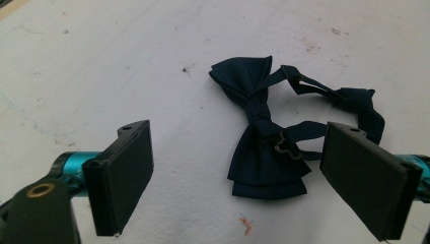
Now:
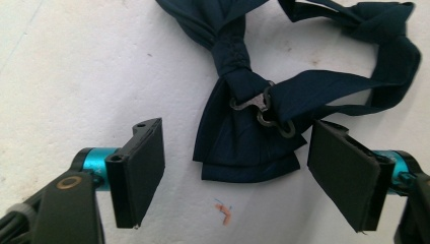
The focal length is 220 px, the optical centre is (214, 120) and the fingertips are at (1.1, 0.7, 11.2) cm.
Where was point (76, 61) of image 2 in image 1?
[151, 107]
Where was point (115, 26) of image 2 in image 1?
[181, 89]
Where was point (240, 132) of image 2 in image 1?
[262, 161]
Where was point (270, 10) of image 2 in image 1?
[284, 88]
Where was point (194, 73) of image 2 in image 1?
[231, 122]
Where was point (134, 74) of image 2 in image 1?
[189, 119]
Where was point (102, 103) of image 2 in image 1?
[164, 135]
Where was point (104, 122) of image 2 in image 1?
[164, 148]
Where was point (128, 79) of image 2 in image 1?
[184, 122]
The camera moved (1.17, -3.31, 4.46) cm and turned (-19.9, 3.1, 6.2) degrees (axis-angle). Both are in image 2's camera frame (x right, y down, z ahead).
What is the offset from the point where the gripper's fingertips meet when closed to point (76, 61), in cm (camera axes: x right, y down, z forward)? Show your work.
In image 1: (151, 107)
Lens distortion: small
With the camera's turn undone = (151, 107) rotated by (19.9, -3.1, -6.2) degrees = (127, 33)
Parallax in x = 127 − 76 = 51 px
Pixels from centre = 127 − 214 = -87 px
Depth = (focal length × move right − pixels from centre × move ahead) ÷ parallax = (220 × 1.17 − (-87) × 4.46) ÷ 51 = (257.4 − (-388.02)) ÷ 51 = 645.42 ÷ 51 = 12.7 cm
Right of the camera = (x − centre x) × depth ÷ focal length = (76 − 214) × 12.7 ÷ 220 = -8.0 cm
Down from the camera = (y − centre y) × depth ÷ focal length = (61 − 120) × 12.7 ÷ 220 = -3.4 cm
Offset = (right, down, depth) − fingertips = (-8.0, -3.4, 12.7) − (1.1, 0.7, 11.2) = (-9.1, -4.1, 1.5) cm
Between the fingers? no
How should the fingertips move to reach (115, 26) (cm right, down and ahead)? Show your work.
In image 1: (181, 89)
Lens distortion: small
With the camera's turn undone = (181, 89) rotated by (19.9, -3.1, -6.2) degrees = (156, 8)
Parallax in x = 156 − 115 = 41 px
Pixels from centre = 156 − 214 = -58 px
Depth = (focal length × move right − pixels from centre × move ahead) ÷ parallax = (220 × 1.17 − (-58) × 4.46) ÷ 41 = (257.4 − (-258.68)) ÷ 41 = 516.08 ÷ 41 = 12.6 cm
Right of the camera = (x − centre x) × depth ÷ focal length = (115 − 214) × 12.6 ÷ 220 = -5.7 cm
Down from the camera = (y − centre y) × depth ÷ focal length = (26 − 120) × 12.6 ÷ 220 = -5.4 cm
Offset = (right, down, depth) − fingertips = (-5.7, -5.4, 12.6) − (1.1, 0.7, 11.2) = (-6.8, -6.1, 1.4) cm
Between the fingers? no
